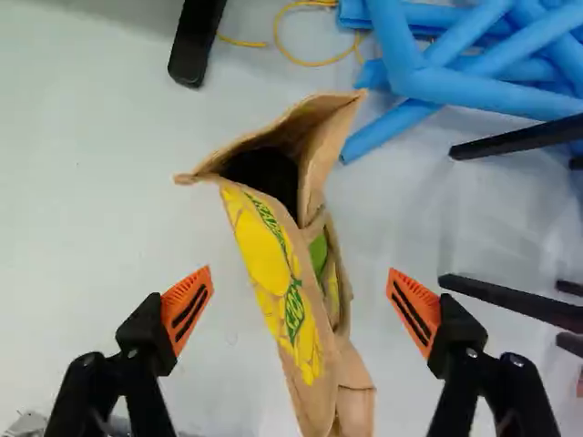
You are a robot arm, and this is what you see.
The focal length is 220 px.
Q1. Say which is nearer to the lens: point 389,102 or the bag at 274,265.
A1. That's the bag at 274,265.

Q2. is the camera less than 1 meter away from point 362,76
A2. Yes

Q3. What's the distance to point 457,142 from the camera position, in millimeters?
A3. 589 millimeters from the camera.

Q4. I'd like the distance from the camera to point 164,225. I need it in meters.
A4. About 0.490 meters.

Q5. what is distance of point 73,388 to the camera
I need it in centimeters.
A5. The camera is 8.7 centimeters from point 73,388.

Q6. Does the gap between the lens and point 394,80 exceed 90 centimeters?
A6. No

